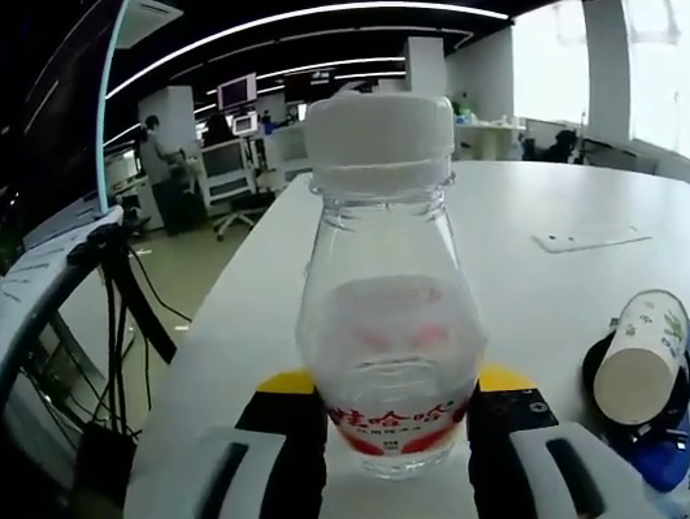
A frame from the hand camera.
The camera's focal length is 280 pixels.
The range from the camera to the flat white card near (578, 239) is 11.9 in.
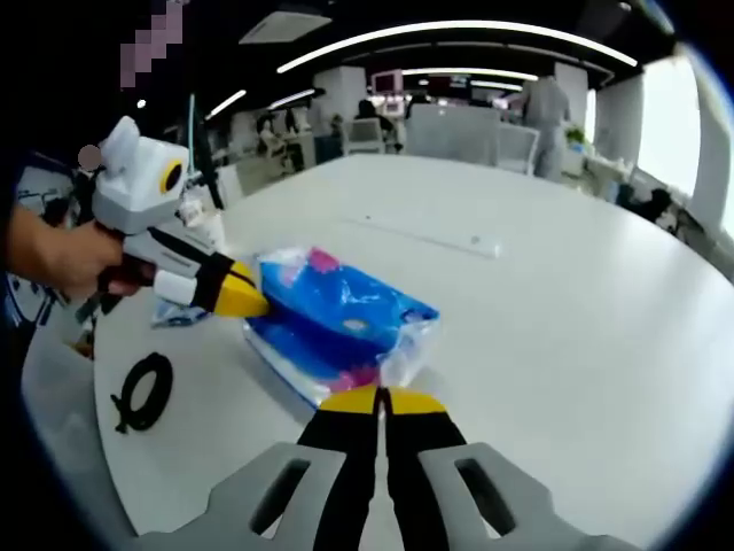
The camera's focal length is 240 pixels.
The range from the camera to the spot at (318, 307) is 6.7 in.
